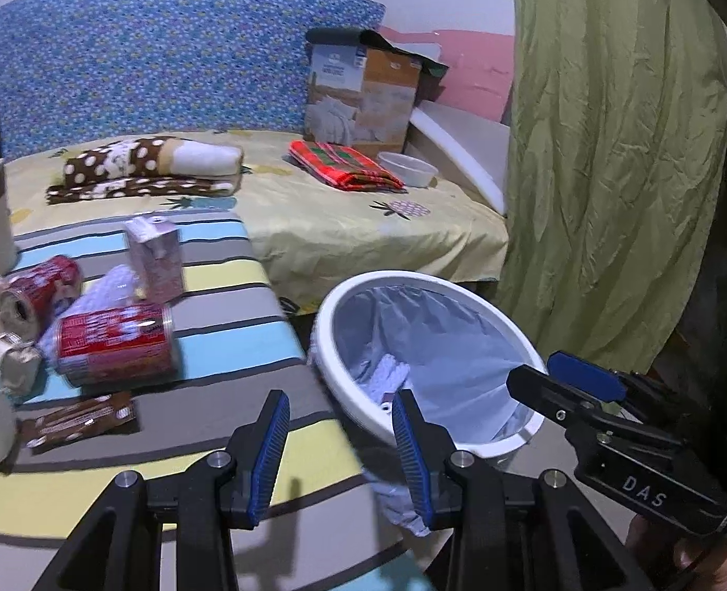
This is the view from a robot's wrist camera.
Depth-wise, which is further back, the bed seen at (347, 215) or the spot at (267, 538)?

The bed seen at (347, 215)

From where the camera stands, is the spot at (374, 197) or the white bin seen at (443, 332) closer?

The white bin seen at (443, 332)

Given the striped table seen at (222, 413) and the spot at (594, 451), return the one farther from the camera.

The striped table seen at (222, 413)

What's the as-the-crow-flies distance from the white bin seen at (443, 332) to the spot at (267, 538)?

Roughly 0.329 meters

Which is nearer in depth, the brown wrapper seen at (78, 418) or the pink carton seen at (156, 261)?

The brown wrapper

